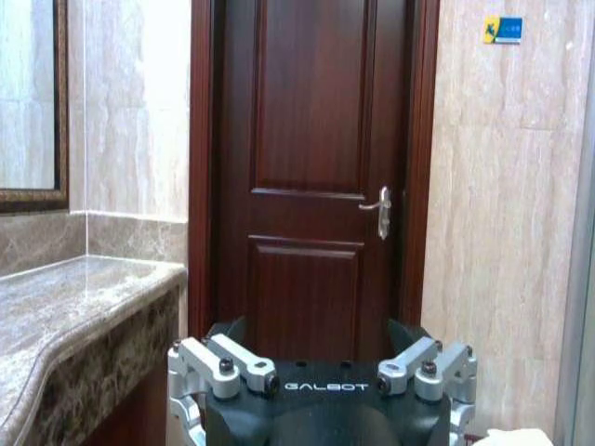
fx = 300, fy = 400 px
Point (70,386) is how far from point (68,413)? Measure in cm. Estimated: 3.6 cm.
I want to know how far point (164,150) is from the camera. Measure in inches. I'd say 40.4 in.
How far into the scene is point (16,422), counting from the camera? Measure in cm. I'd estimate 33.6 cm.
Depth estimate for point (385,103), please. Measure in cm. About 108.3 cm.
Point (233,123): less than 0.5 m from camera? no
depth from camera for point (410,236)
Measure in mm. It's 985 mm away.
